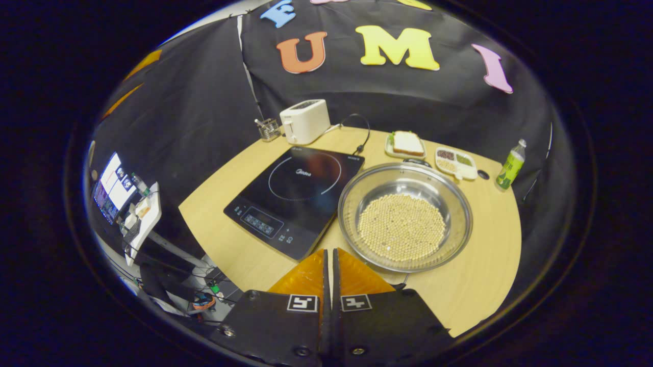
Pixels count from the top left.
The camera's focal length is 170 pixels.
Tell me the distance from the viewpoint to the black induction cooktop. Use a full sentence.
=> From the viewpoint of this photo, the black induction cooktop is 36.7 centimetres away.
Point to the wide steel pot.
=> [449, 204]
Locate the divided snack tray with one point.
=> [455, 162]
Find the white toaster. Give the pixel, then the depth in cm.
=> [305, 121], 56.6 centimetres
